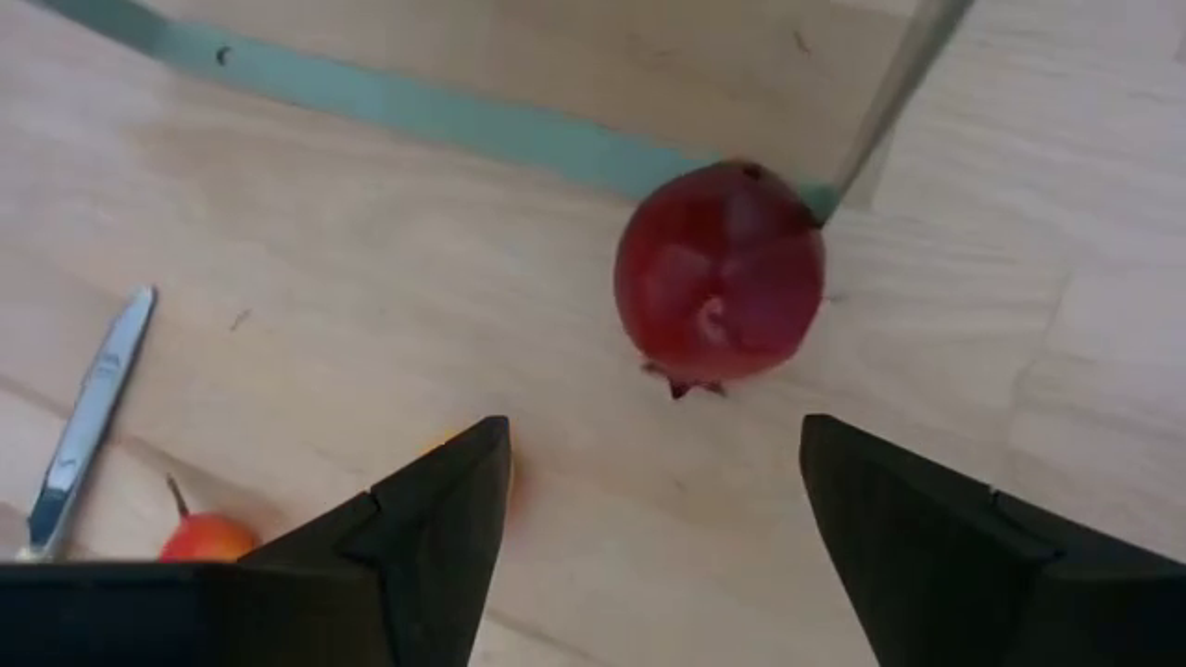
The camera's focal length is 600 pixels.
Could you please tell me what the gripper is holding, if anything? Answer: Nothing; it looks empty.
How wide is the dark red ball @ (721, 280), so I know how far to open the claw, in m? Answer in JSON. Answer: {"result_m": 0.045}
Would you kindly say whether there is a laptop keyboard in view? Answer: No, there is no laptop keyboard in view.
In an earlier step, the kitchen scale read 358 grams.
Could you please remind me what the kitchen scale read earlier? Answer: 358 grams.
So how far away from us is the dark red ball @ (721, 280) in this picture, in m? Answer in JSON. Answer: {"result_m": 0.118}
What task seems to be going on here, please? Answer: Possibly reaching to pick up an object.
